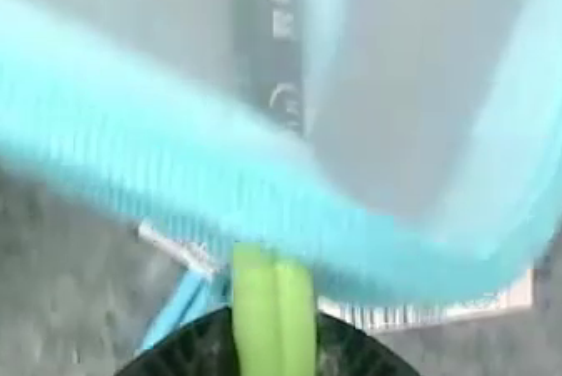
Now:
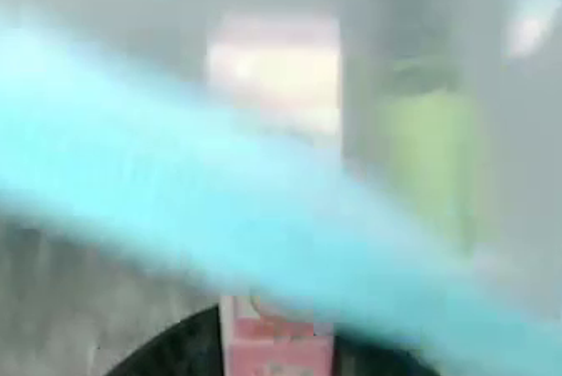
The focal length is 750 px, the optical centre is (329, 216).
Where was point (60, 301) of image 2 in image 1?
[6, 301]
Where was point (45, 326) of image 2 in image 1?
out of view
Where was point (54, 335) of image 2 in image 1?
[1, 334]
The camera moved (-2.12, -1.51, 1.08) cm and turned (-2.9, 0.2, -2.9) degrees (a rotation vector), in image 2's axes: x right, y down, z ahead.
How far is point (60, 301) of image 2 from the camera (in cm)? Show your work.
Same point in image 1: (6, 301)
Lens distortion: small
Without the rotation = (6, 301) rotated by (2.9, -0.2, 2.9) degrees = (1, 246)
Shift in x = 1 − 60 = -59 px
Pixels from centre = 1 − 329 = -328 px
Depth = (focal length × move right − pixels from centre × move ahead) / shift = (750 × (-2.12) − (-328) × 1.08) / (-59) = (-1590 − (-354.24)) / (-59) = -1235.76 / (-59) = 20.9 cm
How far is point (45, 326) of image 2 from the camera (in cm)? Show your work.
Same point in image 1: out of view, so can't triangulate
Depth ≈ 21.6 cm
